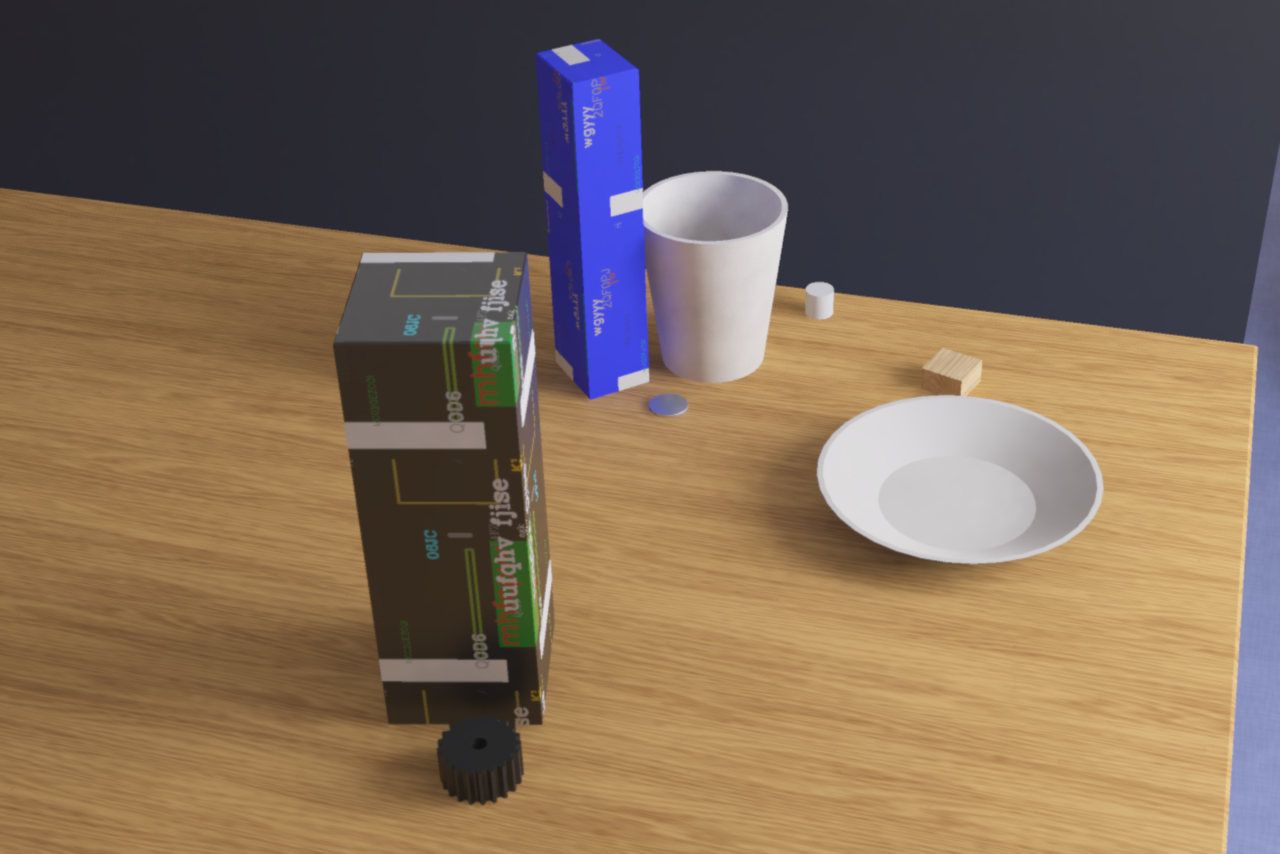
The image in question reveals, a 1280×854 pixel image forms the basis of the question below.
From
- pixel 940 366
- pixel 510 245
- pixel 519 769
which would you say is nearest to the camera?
pixel 519 769

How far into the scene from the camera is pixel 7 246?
1.255m

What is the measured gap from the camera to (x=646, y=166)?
157.2cm

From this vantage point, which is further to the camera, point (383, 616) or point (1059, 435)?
point (1059, 435)

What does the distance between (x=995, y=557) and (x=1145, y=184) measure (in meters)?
0.623

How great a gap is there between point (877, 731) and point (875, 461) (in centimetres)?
19.7

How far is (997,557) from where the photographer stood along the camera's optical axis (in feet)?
3.027

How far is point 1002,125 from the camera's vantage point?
57.40 inches

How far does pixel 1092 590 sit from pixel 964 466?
4.42 inches

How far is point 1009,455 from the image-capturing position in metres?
1.013

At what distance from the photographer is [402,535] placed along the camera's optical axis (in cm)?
80.3

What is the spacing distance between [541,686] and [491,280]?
0.642ft

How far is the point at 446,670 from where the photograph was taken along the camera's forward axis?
847 mm

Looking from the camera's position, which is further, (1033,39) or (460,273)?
(1033,39)

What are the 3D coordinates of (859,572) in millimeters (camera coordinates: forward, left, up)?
(948, -111, -73)

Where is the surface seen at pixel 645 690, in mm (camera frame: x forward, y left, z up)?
(882, -3, -124)

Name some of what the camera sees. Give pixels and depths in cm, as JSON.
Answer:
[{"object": "cap", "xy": [819, 300], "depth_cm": 114.0}, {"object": "box", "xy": [449, 482], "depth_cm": 78.6}]

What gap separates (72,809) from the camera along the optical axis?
2.726 ft
